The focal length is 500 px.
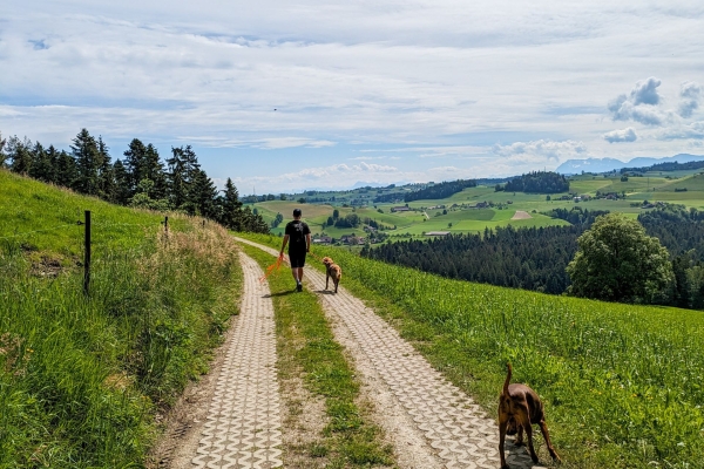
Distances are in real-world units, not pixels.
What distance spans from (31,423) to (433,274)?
66.1 ft

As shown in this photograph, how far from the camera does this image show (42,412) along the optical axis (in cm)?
527

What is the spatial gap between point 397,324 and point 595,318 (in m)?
6.97

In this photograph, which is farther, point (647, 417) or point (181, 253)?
point (181, 253)

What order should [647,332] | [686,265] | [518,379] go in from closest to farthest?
[518,379] → [647,332] → [686,265]

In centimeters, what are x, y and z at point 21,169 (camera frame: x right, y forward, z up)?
(-5077, 7669, 1001)

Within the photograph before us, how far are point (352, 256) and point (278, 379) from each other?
2057 cm

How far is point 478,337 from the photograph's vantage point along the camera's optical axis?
34.4 feet

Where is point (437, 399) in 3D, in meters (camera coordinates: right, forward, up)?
(1.29, 7.55, -2.50)

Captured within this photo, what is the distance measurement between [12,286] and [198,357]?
345cm

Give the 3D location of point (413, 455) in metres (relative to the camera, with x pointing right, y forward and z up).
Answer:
(0.71, 5.78, -2.56)

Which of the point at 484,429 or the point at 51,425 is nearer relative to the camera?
the point at 51,425

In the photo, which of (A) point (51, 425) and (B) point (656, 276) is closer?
(A) point (51, 425)

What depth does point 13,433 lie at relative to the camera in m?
4.64

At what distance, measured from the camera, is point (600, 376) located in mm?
8219

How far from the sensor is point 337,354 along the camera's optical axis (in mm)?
9977

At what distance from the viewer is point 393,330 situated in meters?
12.2

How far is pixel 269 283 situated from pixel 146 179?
53699 millimetres

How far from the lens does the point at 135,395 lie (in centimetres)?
679

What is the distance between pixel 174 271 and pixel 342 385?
20.7ft

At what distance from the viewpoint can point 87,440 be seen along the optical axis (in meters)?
5.42

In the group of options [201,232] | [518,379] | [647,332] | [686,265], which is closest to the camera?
[518,379]

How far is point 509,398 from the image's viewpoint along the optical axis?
540cm
